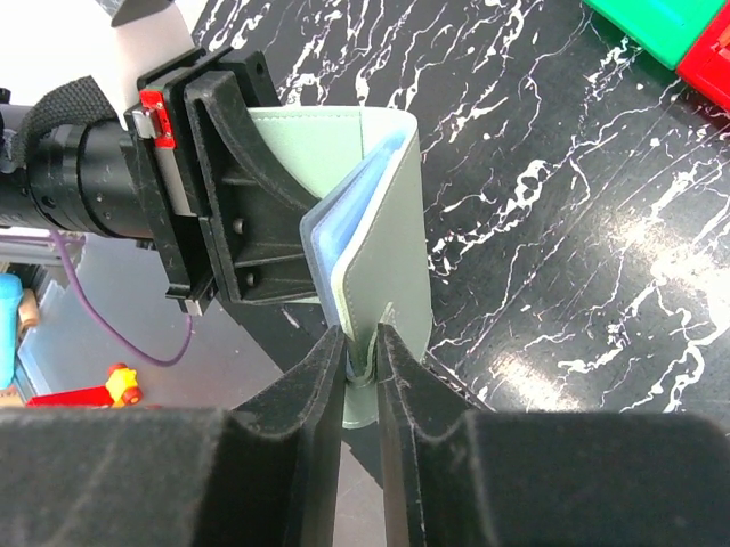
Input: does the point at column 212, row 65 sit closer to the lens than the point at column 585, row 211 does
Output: yep
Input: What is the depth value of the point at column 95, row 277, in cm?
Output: It's about 72.1 cm away.
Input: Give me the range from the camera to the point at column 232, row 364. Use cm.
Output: That's 55.9 cm.
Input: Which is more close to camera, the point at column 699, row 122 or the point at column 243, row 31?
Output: That's the point at column 699, row 122.
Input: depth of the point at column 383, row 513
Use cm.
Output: About 44.4 cm from the camera.
